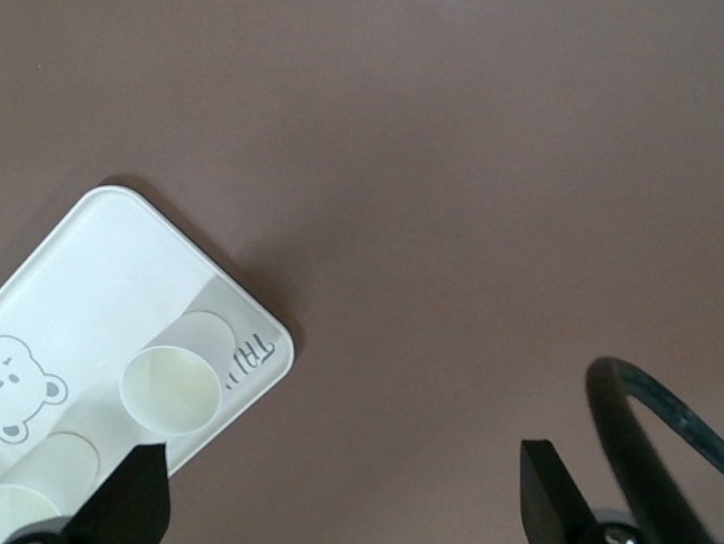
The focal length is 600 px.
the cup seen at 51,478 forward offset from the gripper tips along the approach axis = 30 centimeters.
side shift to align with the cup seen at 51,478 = 26 centimeters left.
